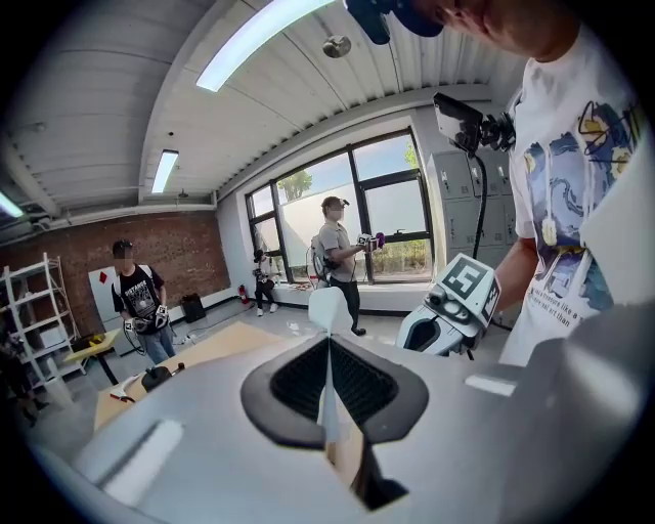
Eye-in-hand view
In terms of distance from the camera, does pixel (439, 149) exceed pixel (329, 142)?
No
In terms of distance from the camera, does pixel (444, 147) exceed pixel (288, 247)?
No
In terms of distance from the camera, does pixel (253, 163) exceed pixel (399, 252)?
Yes
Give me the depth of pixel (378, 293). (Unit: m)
2.12 metres
